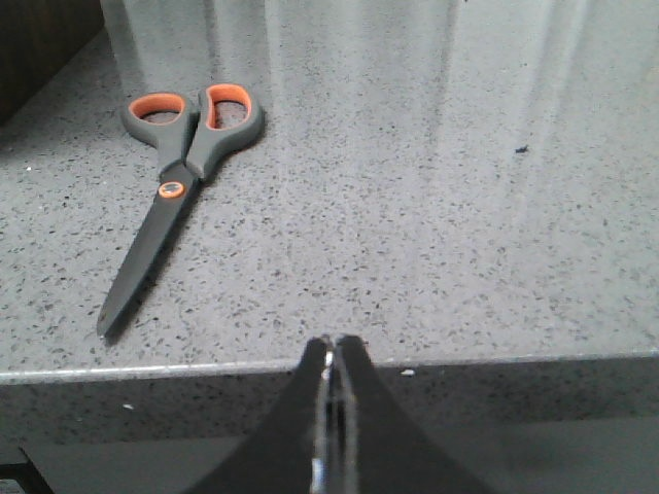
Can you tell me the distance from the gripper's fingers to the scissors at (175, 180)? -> 15.2 centimetres
